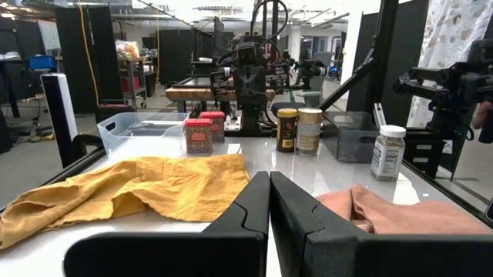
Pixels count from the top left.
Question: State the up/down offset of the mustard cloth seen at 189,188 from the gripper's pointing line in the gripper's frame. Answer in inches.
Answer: From the hand camera's perspective, the mustard cloth is offset from the gripper centerline by 7.1 in down.

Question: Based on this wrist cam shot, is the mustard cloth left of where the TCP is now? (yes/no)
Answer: Yes.

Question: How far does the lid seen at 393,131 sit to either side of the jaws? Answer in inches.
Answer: Lining my fingers up with the lid seen at 393,131 takes a sideways move of 10.4 in right.

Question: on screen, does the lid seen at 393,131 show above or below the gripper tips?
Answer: In the image, the lid seen at 393,131 is above the gripper tips.

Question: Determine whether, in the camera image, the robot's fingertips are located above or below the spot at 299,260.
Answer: The robot's fingertips appear above the spot at 299,260 in the camera image.

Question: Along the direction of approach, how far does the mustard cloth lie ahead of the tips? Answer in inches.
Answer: To be level with the mustard cloth, the gripper must still advance 11.9 in.

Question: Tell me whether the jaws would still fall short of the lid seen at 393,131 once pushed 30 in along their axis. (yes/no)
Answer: No.

